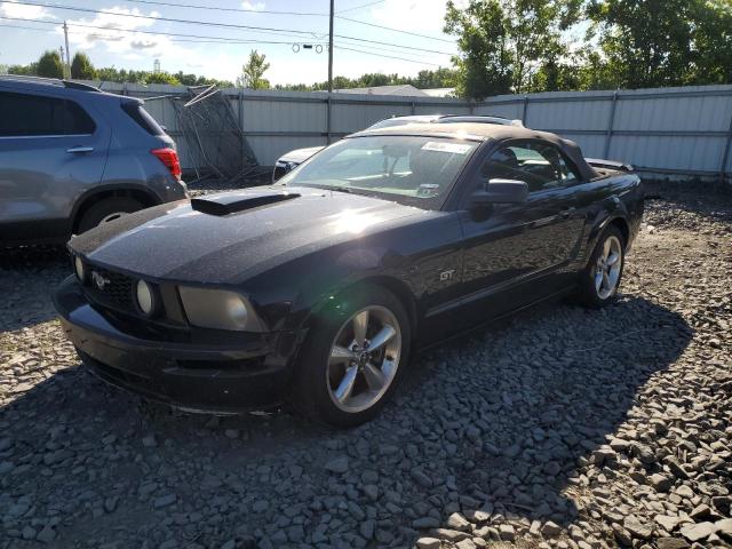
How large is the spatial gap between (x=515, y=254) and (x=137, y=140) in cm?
370

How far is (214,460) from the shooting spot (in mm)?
2623

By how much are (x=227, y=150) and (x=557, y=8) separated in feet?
48.4

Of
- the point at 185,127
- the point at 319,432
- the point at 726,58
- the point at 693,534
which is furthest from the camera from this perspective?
the point at 726,58

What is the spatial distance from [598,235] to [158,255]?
3.56 m

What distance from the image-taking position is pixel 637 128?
560 inches

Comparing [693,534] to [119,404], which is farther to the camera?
[119,404]

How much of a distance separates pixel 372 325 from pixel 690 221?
848cm

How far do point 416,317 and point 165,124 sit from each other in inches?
494

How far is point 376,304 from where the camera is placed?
284 cm

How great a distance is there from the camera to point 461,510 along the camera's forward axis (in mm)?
2381

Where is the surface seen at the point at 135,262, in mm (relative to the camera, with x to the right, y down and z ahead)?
(-1072, -56, 2639)

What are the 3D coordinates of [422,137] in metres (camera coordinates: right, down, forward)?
(0.39, -0.93, 3.88)

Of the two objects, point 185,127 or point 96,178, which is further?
point 185,127

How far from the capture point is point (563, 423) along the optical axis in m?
3.09

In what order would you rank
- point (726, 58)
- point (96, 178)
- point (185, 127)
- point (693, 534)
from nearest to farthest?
1. point (693, 534)
2. point (96, 178)
3. point (185, 127)
4. point (726, 58)

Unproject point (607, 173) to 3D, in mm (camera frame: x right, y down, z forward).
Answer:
(2198, -920, 5156)

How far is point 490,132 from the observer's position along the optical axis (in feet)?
12.7

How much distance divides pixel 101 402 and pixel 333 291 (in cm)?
150

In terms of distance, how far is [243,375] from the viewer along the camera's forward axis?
242 centimetres

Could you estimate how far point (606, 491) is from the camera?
256 cm

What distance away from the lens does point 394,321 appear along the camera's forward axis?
117 inches

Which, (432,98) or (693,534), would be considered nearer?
(693,534)
